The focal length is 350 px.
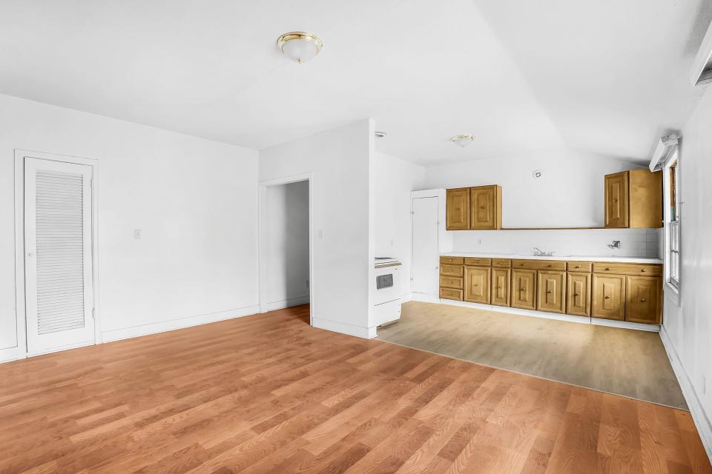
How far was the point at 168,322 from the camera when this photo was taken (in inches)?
180

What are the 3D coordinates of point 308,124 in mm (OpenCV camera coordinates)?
(-594, -1426, 4355)

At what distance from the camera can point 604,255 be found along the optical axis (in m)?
5.20

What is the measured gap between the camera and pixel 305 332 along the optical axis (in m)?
4.46

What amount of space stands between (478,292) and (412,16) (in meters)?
4.62

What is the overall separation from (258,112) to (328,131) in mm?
999

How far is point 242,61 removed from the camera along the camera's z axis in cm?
281

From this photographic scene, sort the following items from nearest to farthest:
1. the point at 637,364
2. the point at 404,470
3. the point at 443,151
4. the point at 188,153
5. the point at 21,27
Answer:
the point at 404,470 → the point at 21,27 → the point at 637,364 → the point at 188,153 → the point at 443,151

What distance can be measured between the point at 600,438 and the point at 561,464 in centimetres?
45

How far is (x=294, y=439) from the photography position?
2117 millimetres

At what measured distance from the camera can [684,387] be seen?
270 cm

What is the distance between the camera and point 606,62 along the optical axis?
2.46m

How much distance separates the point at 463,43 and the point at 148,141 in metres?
3.93

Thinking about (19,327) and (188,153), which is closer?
(19,327)

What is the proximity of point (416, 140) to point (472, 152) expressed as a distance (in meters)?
1.26

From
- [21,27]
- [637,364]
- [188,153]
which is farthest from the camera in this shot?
[188,153]

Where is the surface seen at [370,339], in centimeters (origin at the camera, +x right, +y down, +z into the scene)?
(17, 123, 414)

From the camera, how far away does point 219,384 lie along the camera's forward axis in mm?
2926

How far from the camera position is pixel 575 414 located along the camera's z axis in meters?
2.41

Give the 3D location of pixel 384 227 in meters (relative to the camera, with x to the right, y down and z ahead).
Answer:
(0.50, -0.18, 6.05)

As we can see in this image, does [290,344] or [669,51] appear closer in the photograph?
[669,51]

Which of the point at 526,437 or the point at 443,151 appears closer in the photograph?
the point at 526,437

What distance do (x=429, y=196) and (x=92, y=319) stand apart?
17.5 feet
